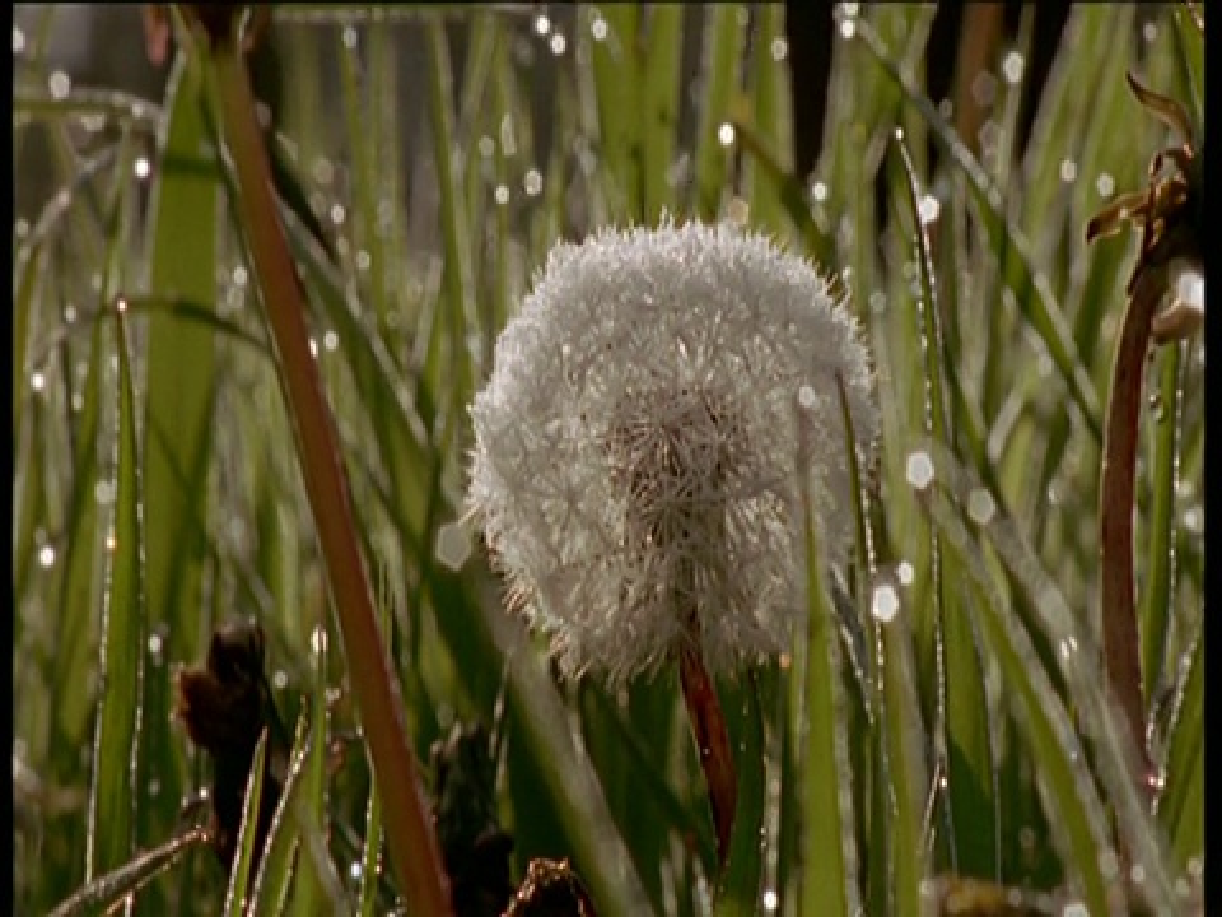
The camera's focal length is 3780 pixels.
Query: What's the z-distance of the curved grass blade at (955, 627) from the camera in centimetres?
Result: 37.7 centimeters
Query: The green grass blade at (179, 406) is it farther from camera than the dandelion stem at (1121, 505)?
Result: yes
Query: What depth would a depth sensor at the camera report for the dandelion seed at (668, 444) in centimetres?
Result: 34.8 centimeters
